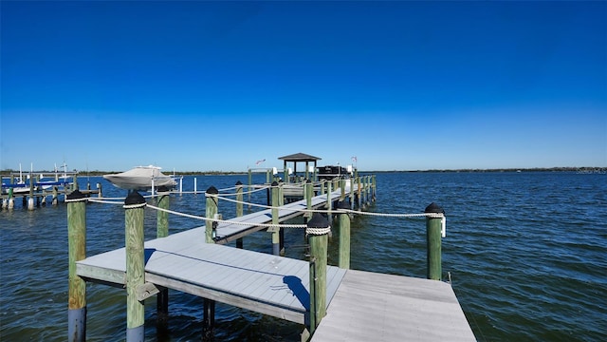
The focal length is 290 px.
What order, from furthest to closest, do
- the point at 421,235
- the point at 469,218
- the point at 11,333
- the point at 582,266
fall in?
the point at 469,218, the point at 421,235, the point at 582,266, the point at 11,333

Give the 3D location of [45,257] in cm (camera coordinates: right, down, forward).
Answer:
(-967, 325, 1073)

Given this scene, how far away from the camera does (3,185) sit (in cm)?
2473

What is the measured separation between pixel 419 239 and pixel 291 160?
13198mm

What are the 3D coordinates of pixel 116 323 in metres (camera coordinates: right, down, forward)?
(-4.13, 3.36, 6.32)

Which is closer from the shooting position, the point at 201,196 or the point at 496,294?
the point at 496,294

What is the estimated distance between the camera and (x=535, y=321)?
245 inches

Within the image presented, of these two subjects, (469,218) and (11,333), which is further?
(469,218)

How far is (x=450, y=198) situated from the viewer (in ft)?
107

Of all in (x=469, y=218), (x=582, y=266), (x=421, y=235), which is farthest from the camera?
(x=469, y=218)

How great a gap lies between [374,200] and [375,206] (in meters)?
2.54

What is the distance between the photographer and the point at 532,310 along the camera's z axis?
6.70 metres

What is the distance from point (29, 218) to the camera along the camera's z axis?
63.2 feet

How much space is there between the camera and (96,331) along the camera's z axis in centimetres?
603

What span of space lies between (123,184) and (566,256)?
1364 inches

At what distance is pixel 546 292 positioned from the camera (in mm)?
7680

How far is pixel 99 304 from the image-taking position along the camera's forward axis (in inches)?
282

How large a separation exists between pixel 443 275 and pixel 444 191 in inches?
1513

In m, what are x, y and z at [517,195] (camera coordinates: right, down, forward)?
(26.09, 2.95, 34.97)

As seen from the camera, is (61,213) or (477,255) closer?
(477,255)

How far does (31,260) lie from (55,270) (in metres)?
1.93

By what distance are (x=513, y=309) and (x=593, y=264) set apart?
571cm

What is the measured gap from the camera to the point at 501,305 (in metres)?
6.93
